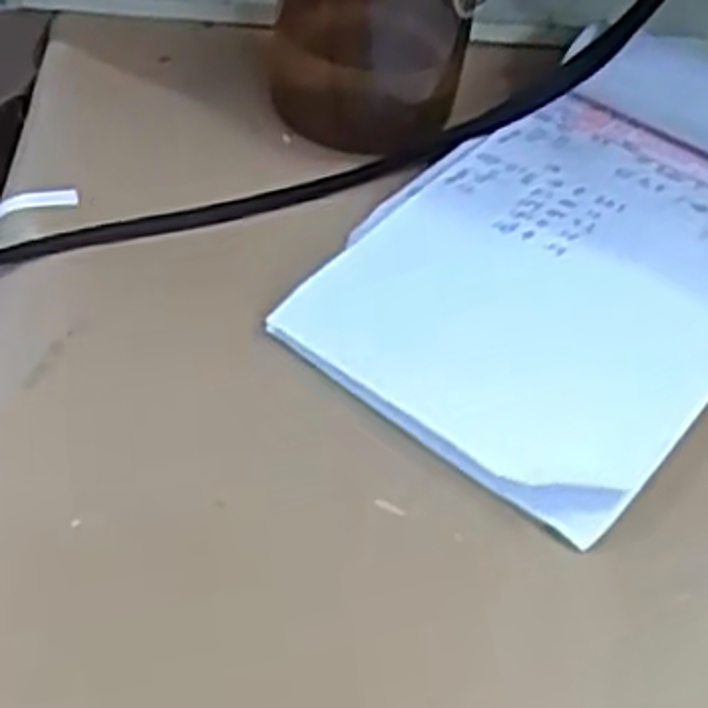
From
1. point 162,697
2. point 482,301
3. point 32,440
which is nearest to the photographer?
point 162,697

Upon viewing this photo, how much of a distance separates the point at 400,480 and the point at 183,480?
0.067m

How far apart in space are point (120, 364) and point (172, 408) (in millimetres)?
24

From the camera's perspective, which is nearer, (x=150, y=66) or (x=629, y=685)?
(x=629, y=685)

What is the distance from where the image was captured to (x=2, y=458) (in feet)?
1.257

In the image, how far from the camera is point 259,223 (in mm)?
474

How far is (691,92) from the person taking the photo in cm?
50.8

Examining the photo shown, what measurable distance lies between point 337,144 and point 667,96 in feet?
0.429

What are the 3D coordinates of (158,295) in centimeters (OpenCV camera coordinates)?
(-6.8, -2.1, 44.3)

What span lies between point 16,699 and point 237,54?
29.5cm

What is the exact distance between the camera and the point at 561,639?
368mm

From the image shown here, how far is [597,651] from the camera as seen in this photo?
366 millimetres

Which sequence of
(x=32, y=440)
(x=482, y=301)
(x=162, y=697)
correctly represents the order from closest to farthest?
(x=162, y=697), (x=32, y=440), (x=482, y=301)

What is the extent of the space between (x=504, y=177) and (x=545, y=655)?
0.619 ft

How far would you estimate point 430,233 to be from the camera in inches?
18.20

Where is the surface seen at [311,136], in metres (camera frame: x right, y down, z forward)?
(-0.017, -0.087, 0.509)

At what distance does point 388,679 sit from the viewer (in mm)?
359

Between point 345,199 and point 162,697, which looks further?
point 345,199

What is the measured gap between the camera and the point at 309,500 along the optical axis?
39.4 centimetres

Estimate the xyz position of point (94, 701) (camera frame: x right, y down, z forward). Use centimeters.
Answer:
(-6.9, 9.2, 34.6)

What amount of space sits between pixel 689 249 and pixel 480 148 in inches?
3.41

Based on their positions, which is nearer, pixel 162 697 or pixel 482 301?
pixel 162 697

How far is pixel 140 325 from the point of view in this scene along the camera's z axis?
16.93 inches
